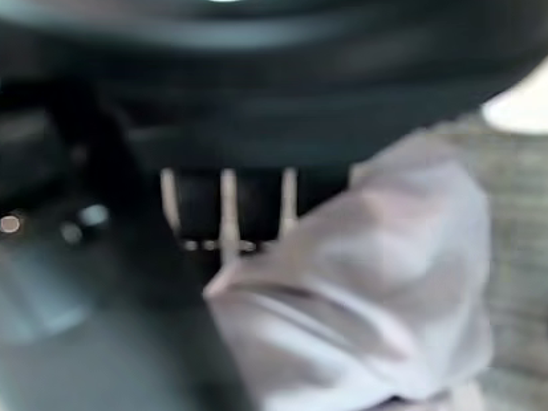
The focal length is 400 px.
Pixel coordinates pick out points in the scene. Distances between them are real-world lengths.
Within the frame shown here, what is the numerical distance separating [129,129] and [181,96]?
0.013 m

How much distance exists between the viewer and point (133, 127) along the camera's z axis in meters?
0.071

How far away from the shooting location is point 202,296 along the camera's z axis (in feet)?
0.240

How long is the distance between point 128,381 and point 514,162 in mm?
652

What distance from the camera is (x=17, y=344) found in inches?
2.34

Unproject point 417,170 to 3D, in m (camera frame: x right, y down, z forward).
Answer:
(0.043, -0.010, 0.126)

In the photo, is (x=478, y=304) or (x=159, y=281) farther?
(x=478, y=304)

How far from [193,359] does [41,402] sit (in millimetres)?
26

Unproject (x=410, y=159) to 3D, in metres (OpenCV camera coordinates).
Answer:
(0.042, -0.014, 0.128)

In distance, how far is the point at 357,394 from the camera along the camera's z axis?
0.327ft

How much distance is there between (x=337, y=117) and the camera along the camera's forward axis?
70 millimetres

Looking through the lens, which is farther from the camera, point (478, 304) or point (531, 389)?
point (531, 389)

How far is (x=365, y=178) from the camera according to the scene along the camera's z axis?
11.9 centimetres

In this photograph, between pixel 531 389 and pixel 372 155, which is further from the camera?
pixel 531 389

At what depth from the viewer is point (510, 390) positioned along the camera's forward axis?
555 mm

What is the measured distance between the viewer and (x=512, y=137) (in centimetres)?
60.3

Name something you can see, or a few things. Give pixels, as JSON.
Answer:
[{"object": "pale lilac cloth", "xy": [362, 308]}]

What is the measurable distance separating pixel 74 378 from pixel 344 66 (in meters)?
0.065
